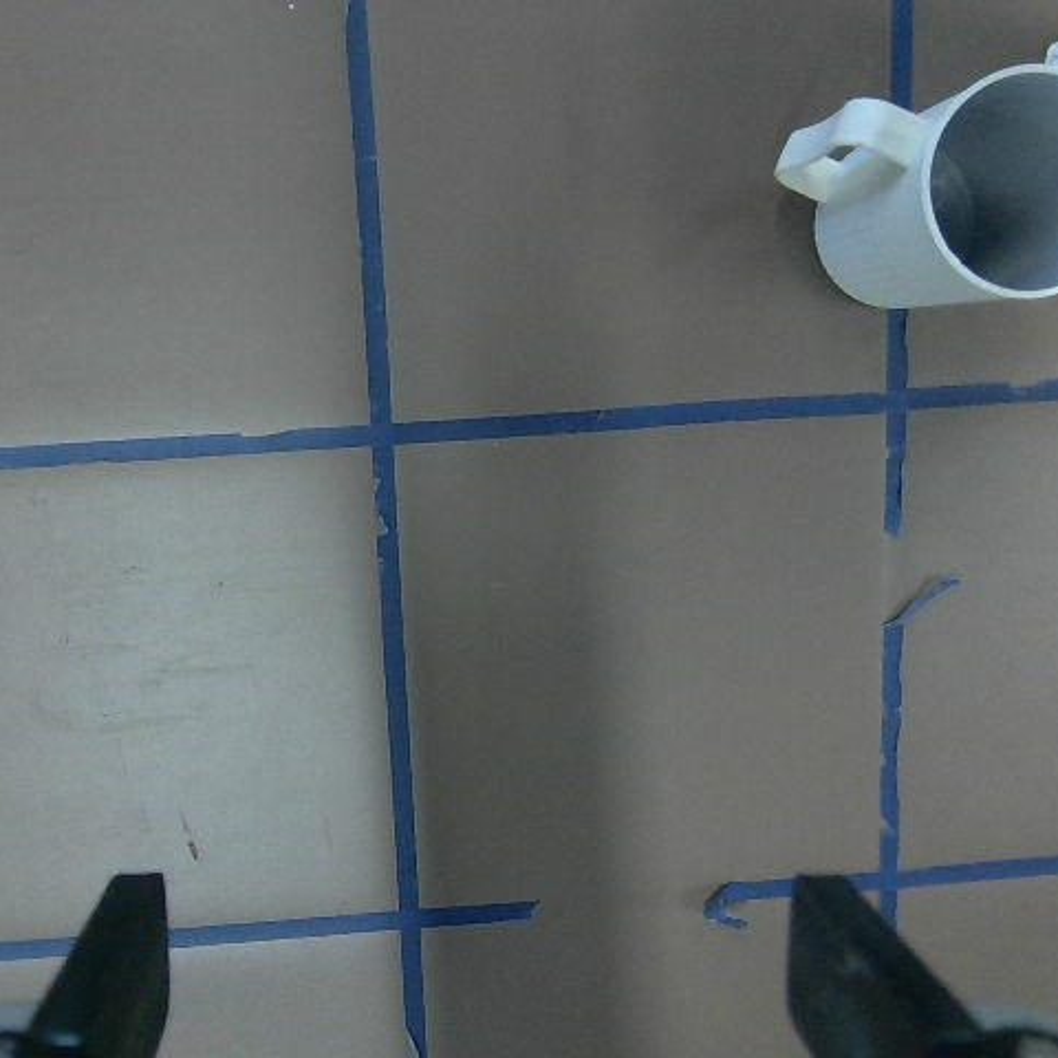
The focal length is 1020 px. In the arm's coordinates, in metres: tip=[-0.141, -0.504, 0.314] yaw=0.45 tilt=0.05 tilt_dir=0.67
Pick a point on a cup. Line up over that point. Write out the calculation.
Cup: at (955, 203)
Going straight down, the gripper lands at: (391, 587)
Error right in the picture ≈ 0.258 m
Error up in the picture ≈ 0.168 m
Picture right, in the arm's axes = (cos(yaw), sin(yaw)) = (cos(0.45), sin(0.45)) = (0.900, 0.435)
Picture up, in the arm's axes = (-sin(yaw), cos(yaw)) = (-0.435, 0.900)
Move = error right × picture right + error up × picture up = 0.258 × (0.900, 0.435) + 0.168 × (-0.435, 0.900) = (0.159, 0.263) m
New position = tip + move = (-0.141, -0.504) + (0.159, 0.263) = (0.018, -0.241) m
Distance to move = √(0.159² + 0.263²) = 0.307 m
Lined up before the move (within 0.02 m)? 0.307 ≥ 0.02, so no
